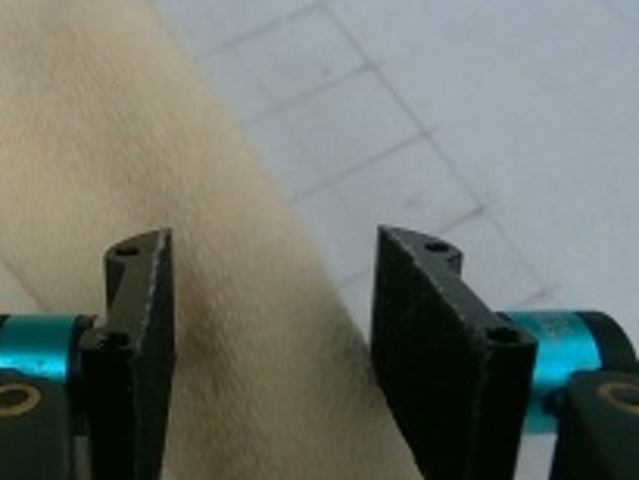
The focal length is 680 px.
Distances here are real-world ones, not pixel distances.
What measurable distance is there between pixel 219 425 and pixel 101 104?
0.194 feet

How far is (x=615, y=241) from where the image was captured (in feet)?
0.471

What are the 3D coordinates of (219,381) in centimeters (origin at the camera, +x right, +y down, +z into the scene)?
(-1.4, 2.0, 9.5)

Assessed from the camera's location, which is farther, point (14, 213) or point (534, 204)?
point (534, 204)

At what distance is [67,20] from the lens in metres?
0.125

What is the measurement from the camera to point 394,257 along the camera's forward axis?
0.097m

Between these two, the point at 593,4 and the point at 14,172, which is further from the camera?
the point at 593,4

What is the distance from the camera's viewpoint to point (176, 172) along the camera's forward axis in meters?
0.109

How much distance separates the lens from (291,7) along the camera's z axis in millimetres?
155

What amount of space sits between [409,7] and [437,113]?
29 mm

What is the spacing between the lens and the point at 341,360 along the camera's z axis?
10.0 centimetres

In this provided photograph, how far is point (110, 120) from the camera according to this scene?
0.371 feet

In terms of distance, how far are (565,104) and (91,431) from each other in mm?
125

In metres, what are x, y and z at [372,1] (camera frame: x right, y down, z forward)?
(0.011, -0.054, 0.159)

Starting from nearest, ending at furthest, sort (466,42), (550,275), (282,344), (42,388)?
(42,388) → (282,344) → (550,275) → (466,42)

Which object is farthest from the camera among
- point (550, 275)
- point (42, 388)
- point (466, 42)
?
point (466, 42)

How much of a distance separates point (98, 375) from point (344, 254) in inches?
2.64

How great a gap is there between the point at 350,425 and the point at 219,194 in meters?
0.040

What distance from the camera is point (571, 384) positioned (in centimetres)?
7.3

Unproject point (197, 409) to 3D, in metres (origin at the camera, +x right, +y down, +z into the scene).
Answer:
(-0.017, 0.024, 0.093)

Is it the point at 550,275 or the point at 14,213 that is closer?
the point at 14,213

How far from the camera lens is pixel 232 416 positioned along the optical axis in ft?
0.306

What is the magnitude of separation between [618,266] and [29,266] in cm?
11.0
